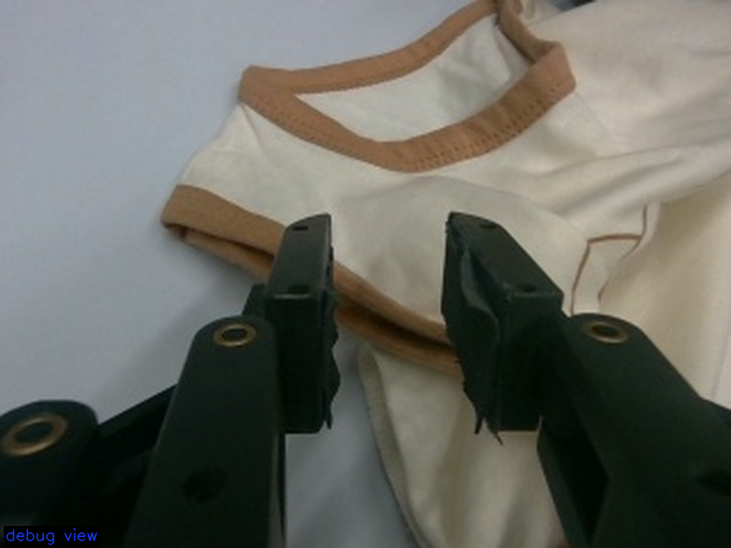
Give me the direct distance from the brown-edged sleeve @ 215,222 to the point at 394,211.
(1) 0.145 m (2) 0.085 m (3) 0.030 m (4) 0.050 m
(4)
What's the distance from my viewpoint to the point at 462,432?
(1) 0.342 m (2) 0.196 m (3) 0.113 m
(3)
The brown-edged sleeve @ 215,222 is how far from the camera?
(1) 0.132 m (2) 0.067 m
(1)
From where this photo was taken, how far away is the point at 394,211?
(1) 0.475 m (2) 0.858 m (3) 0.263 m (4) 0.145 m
(4)
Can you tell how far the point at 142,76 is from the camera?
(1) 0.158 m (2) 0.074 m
(1)
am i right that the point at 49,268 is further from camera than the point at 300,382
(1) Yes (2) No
(1)
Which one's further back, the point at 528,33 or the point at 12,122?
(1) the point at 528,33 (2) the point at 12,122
(1)
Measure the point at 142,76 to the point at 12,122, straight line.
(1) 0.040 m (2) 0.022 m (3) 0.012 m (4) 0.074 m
(1)
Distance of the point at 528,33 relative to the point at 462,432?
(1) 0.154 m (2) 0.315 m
(1)
